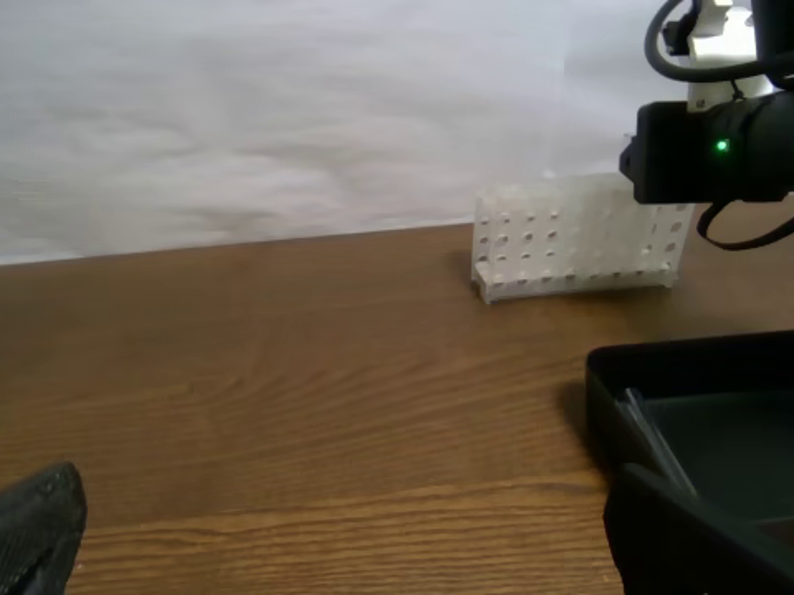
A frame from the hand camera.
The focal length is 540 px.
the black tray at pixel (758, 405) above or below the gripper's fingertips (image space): above
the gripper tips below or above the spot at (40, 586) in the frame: above
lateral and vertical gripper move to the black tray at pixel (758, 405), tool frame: 10.2 inches right, 5.7 inches down
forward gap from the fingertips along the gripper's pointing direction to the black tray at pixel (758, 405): 8.9 inches
